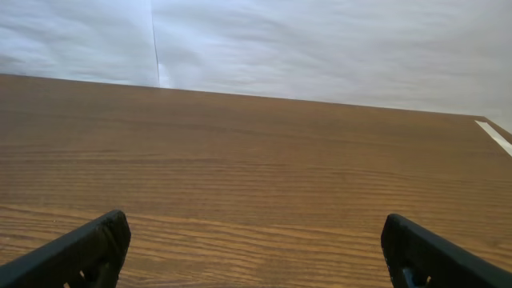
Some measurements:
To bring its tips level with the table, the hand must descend one hundred sixty-eight millimetres.
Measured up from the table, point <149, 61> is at sixty-one millimetres.
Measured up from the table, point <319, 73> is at sixty-eight millimetres.
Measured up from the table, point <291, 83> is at thirty-nine millimetres.
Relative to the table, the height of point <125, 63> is fifty-one millimetres.
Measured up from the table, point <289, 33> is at one hundred forty-five millimetres.
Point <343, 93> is twenty-seven millimetres above the table.
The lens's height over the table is two hundred forty-seven millimetres.
